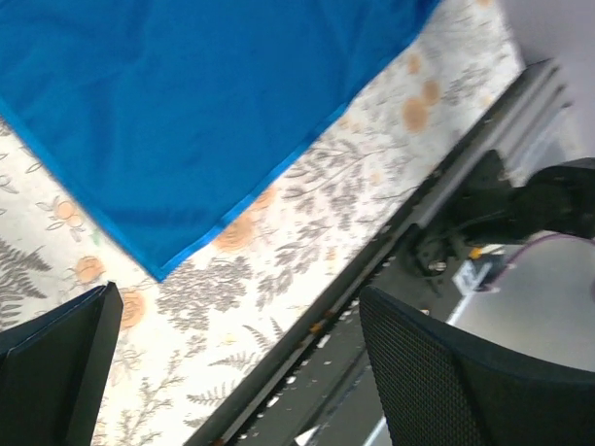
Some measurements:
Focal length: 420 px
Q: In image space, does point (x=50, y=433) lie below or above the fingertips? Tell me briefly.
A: In the picture, point (x=50, y=433) is below the fingertips.
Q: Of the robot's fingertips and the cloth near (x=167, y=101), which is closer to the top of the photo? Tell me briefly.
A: The cloth near (x=167, y=101) is nearer the top of the photo than the robot's fingertips.
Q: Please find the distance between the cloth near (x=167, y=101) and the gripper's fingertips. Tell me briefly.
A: My estimate: 0.217 m.
